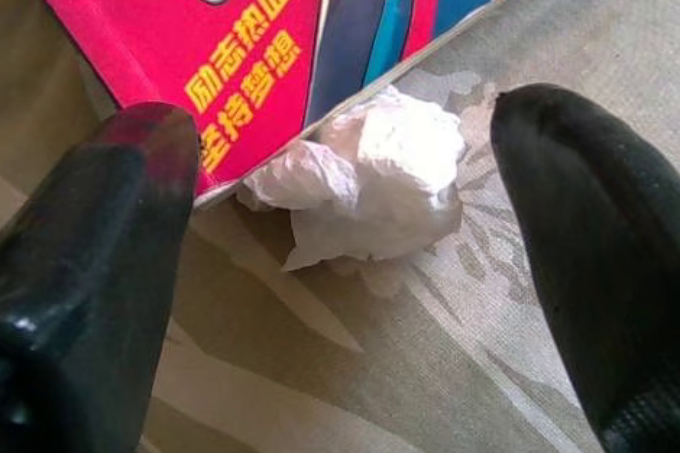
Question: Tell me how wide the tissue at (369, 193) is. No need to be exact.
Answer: 4 cm, roughly.

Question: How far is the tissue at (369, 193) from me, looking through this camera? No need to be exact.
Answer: I'd estimate 10 cm.

